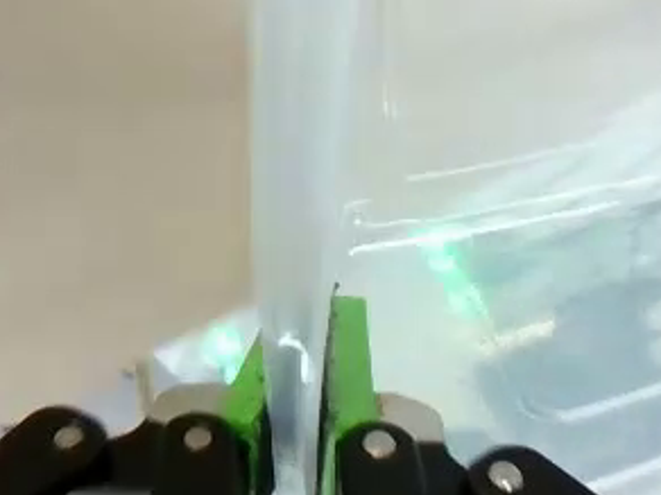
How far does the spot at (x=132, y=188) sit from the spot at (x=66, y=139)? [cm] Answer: about 3.2 centimetres
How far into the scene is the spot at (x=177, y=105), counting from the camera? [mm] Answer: about 265 millimetres
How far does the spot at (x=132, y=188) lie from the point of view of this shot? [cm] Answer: about 28.2 centimetres
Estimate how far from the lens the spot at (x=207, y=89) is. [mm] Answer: about 264 millimetres
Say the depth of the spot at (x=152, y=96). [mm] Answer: about 259 millimetres
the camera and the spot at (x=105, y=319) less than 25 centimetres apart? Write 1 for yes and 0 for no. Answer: 0
